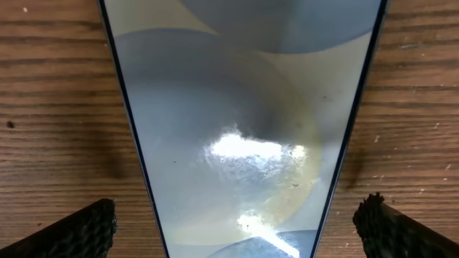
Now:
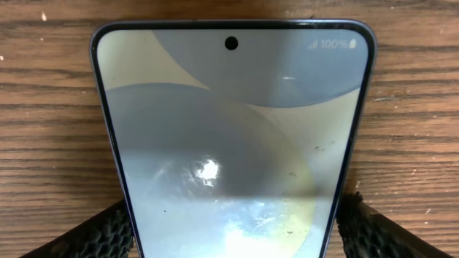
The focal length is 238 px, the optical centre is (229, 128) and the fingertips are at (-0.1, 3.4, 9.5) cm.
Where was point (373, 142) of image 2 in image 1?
[395, 94]
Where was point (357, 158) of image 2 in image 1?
[377, 111]
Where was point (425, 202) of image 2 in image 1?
[445, 157]
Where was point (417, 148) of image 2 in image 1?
[442, 100]
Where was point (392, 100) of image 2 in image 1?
[419, 47]
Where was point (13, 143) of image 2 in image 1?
[41, 99]
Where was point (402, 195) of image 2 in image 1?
[422, 150]
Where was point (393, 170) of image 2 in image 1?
[415, 124]
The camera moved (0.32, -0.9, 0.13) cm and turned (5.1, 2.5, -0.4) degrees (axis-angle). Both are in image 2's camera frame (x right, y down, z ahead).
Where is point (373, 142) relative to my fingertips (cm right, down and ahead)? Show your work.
Match in image 1: (395, 94)
Lens distortion: small
Without the rotation = (395, 94) rotated by (-5.1, -2.5, 0.4) degrees = (379, 117)
Parallax in y = 117 − 142 = -25 px
Pixels from centre = 117 − 128 = -11 px
Depth = (focal length × move down − pixels from centre × move ahead) ÷ parallax = (238 × (-0.9) − (-11) × 0.13) ÷ (-25) = (-214.2 − (-1.43)) ÷ (-25) = -212.77 ÷ (-25) = 8.5 cm
Right of the camera = (x − centre x) × depth ÷ focal length = (373 − 229) × 8.5 ÷ 238 = 5.1 cm
Down from the camera = (y − centre y) × depth ÷ focal length = (142 − 128) × 8.5 ÷ 238 = 0.5 cm
From the fingertips = (right, down, depth) − fingertips = (5.1, 0.5, 8.5) − (-0.1, 3.4, 9.5) = (5.2, -2.9, -1.0) cm
Between the fingers? no
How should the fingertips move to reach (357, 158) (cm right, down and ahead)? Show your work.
Match in image 1: (377, 111)
Lens distortion: small
Without the rotation = (377, 111) rotated by (-5.1, -2.5, 0.4) degrees = (363, 133)
Parallax in y = 133 − 158 = -25 px
Pixels from centre = 133 − 128 = 5 px
Depth = (focal length × move down − pixels from centre × move ahead) ÷ parallax = (238 × (-0.9) − 5 × 0.13) ÷ (-25) = (-214.2 − 0.65) ÷ (-25) = -214.85 ÷ (-25) = 8.6 cm
Right of the camera = (x − centre x) × depth ÷ focal length = (357 − 229) × 8.6 ÷ 238 = 4.6 cm
Down from the camera = (y − centre y) × depth ÷ focal length = (158 − 128) × 8.6 ÷ 238 = 1.1 cm
From the fingertips = (right, down, depth) − fingertips = (4.6, 1.1, 8.6) − (-0.1, 3.4, 9.5) = (4.7, -2.3, -0.9) cm
Between the fingers? no
